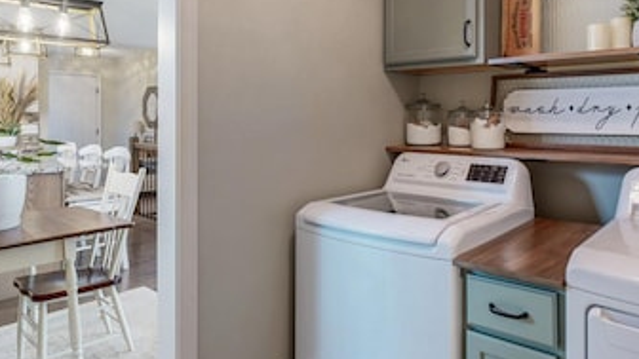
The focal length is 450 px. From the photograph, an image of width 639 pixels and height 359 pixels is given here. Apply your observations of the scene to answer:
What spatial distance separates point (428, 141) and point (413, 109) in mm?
206

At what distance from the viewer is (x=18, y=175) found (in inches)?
102

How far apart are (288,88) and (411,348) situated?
3.12 feet

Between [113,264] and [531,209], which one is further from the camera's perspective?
[113,264]

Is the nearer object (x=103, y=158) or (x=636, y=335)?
(x=636, y=335)

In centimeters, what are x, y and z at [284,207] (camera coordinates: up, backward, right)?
(-9, -171, -10)

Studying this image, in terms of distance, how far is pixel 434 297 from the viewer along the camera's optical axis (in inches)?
49.5

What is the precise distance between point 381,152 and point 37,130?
18.9 ft

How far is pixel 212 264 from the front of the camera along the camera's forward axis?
155cm

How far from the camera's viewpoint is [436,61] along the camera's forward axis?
176 cm

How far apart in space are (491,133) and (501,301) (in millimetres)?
812

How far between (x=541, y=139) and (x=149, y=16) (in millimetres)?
5060

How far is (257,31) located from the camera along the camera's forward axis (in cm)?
154

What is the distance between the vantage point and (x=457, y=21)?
1.65m

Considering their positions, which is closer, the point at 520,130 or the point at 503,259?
the point at 503,259

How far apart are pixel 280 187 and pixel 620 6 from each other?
1.41m

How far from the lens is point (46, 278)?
9.03 ft

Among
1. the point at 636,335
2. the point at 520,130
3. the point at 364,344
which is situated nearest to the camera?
the point at 636,335

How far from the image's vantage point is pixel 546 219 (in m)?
1.69

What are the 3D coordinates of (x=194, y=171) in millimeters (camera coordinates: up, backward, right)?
(36, -1460, -346)

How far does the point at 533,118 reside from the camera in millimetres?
1758

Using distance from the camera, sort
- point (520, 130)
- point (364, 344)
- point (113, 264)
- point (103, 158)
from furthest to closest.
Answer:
point (103, 158) > point (113, 264) > point (520, 130) > point (364, 344)

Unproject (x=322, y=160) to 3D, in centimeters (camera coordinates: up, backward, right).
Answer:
(8, -182, 3)
